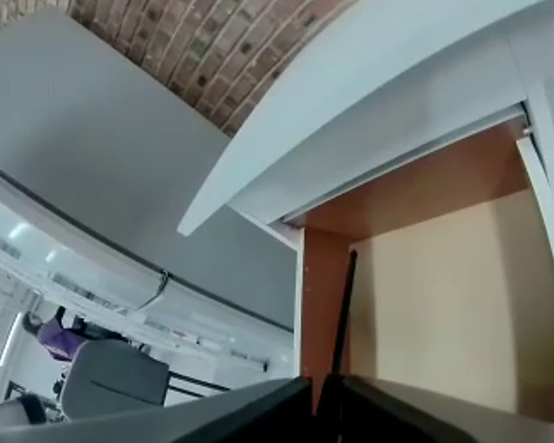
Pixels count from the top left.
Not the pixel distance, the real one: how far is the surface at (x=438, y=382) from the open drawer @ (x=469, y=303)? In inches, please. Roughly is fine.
Approximately 4 in
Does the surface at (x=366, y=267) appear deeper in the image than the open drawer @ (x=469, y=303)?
Yes
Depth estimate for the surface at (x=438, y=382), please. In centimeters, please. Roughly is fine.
Approximately 23 cm
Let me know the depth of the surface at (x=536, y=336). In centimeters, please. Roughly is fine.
Approximately 16 cm
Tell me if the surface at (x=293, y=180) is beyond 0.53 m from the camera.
No
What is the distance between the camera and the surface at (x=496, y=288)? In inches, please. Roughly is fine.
Approximately 8 in
